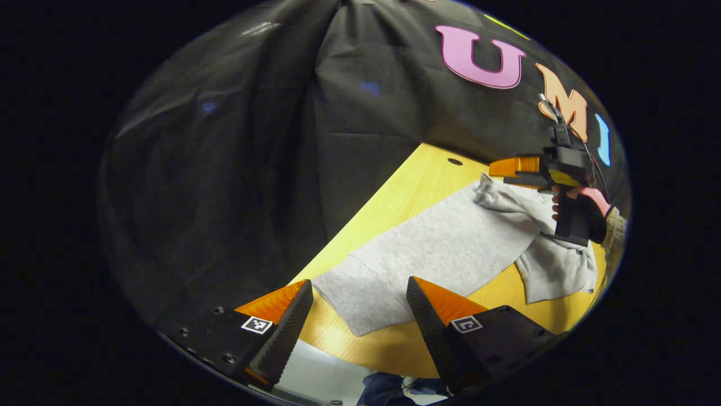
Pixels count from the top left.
Q1. What is the distance between the camera and pixel x=252, y=177? Answer in a sentence.
A1. Pixel x=252, y=177 sits about 35.8 centimetres away.

Q2. whats closer to the camera pixel x=230, y=135 or pixel x=292, y=193
Answer in a sentence.
A2. The closer one is pixel x=230, y=135.

Q3. From where the camera sits, does pixel x=393, y=146 lie nearer than pixel x=442, y=198?
A3. No

Q4. depth from camera for pixel x=403, y=77
Tell me briefly.
A4. Around 44.3 centimetres.

Q5. Camera-to-pixel x=247, y=95 range? Tell me briefly.
A5. 25.0 centimetres from the camera.

